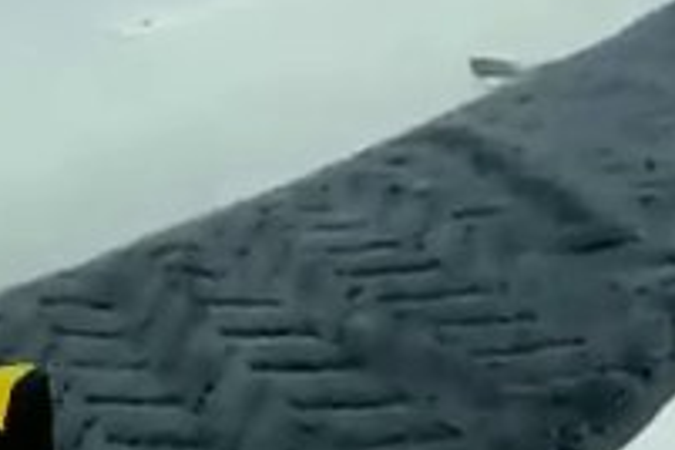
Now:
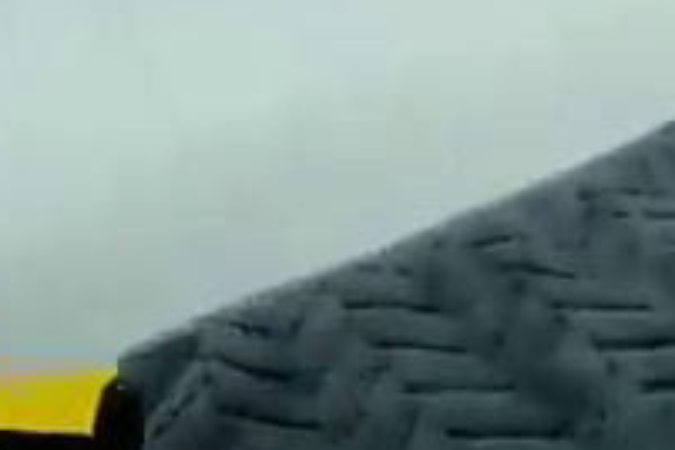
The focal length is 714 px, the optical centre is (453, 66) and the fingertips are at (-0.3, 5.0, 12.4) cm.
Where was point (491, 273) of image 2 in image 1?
[158, 278]
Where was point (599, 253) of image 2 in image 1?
[255, 260]
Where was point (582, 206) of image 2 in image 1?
[256, 221]
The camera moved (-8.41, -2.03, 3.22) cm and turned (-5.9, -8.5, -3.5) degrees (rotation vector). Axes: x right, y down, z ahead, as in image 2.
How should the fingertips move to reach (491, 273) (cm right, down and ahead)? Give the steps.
In image 1: (158, 278)
Lens distortion: too large to triangulate
Depth ≈ 21.8 cm
Right of the camera ≈ 1.2 cm
Down from the camera ≈ 6.5 cm
From the fingertips = (right, down, depth) - fingertips = (1.2, 6.5, 21.8) - (-0.3, 5.0, 12.4) = (1.5, 1.5, 9.4) cm
Between the fingers? no
